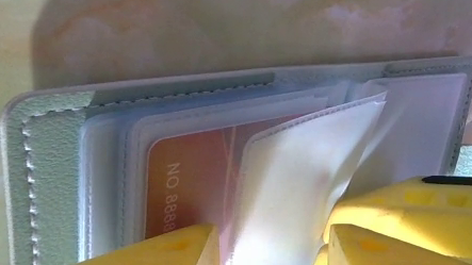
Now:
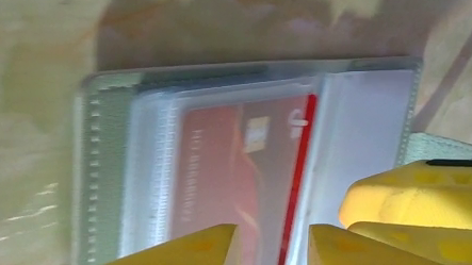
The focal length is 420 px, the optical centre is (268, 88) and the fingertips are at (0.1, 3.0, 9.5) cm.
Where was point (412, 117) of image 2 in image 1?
[469, 122]
